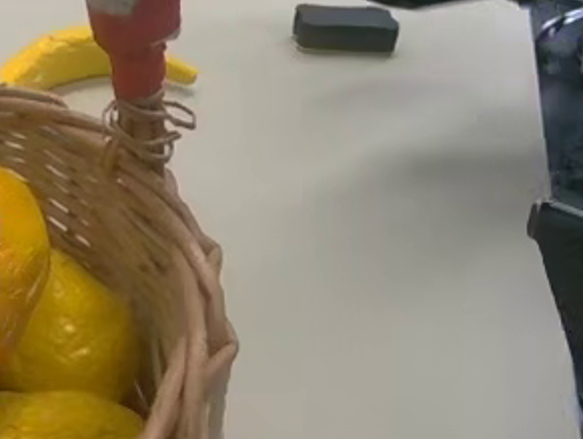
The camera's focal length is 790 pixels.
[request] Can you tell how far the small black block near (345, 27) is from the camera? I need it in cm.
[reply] About 52.3 cm.
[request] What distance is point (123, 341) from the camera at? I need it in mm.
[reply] Looks like 243 mm.
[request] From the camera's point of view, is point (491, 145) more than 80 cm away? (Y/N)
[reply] N
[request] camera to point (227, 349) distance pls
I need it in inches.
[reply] I'd estimate 7.1 in.
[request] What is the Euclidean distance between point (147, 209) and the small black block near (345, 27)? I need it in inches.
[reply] I get 13.2 in.
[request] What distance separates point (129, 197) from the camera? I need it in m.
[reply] 0.229 m from the camera.
